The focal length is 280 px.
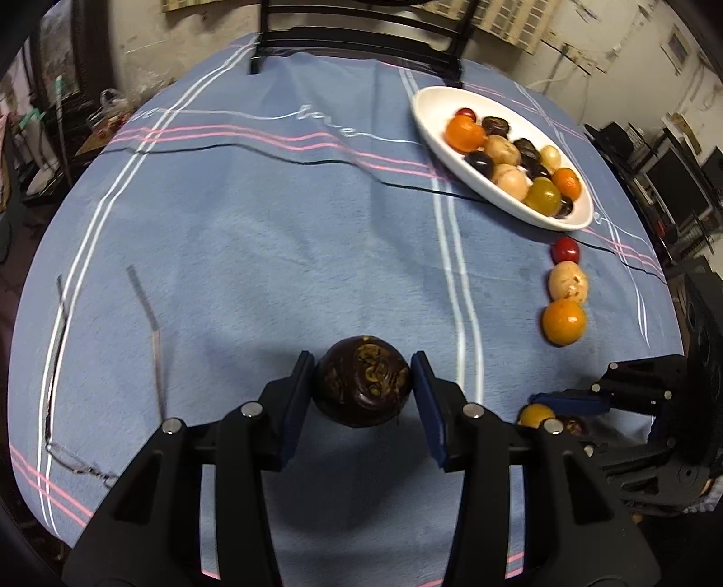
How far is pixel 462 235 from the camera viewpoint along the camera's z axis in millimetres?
220

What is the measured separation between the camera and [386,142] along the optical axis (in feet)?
0.836

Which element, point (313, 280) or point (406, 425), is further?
point (313, 280)

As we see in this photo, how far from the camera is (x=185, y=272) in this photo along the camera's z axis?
0.510ft

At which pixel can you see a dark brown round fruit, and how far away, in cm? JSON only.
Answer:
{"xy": [362, 389], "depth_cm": 10.2}

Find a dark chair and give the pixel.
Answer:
(362,40)

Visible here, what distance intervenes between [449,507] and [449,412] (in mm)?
104

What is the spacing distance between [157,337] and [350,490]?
0.143 m

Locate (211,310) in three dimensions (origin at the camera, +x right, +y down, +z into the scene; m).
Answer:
(-0.090, 0.015, 0.149)

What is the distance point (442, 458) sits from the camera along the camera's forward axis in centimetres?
6.4

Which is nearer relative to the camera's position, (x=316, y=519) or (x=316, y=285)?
(x=316, y=519)

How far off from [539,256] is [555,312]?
2.97 inches

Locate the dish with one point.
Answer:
(424,118)

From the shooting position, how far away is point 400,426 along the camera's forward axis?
0.140 meters

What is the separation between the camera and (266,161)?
20.8 cm

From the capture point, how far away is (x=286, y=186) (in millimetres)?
200

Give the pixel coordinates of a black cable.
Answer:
(314, 163)

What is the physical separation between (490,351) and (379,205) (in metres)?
0.137

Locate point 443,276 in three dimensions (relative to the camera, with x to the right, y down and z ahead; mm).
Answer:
(60, -8, 196)

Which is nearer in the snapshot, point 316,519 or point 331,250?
point 316,519

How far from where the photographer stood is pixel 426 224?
0.216 metres
